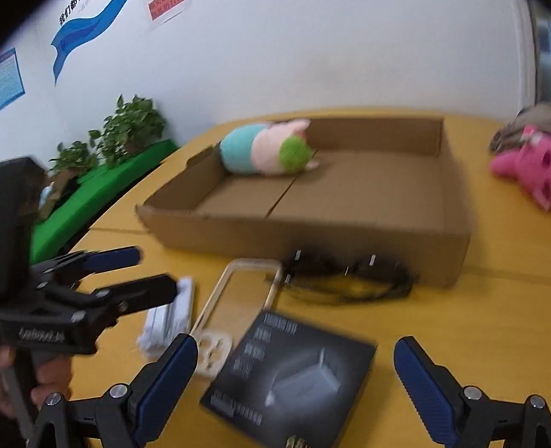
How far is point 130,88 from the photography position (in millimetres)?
1225

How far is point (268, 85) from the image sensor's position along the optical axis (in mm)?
974

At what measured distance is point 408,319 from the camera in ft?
0.672

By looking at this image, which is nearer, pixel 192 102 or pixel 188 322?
pixel 188 322

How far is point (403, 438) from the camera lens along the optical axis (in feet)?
0.405

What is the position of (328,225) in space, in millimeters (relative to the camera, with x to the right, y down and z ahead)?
(45, 1, 222)

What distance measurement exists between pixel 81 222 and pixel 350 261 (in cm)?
115.9

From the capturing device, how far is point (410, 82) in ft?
2.414

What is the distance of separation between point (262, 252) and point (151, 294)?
172 mm

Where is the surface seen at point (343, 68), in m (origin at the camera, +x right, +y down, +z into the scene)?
(0.231, -0.581, 0.813)

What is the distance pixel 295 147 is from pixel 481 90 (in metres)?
0.784

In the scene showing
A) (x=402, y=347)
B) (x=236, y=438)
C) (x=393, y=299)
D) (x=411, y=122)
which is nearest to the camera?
(x=402, y=347)

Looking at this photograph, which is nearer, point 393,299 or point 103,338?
point 393,299

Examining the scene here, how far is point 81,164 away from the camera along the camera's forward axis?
1.724 metres

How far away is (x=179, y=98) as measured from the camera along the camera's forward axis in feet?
3.832

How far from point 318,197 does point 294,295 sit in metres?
0.185

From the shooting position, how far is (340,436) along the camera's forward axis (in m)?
0.127

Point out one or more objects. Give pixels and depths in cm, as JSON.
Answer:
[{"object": "phone case", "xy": [246, 304], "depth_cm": 27.2}, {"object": "black carton", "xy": [293, 384], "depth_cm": 14.8}]
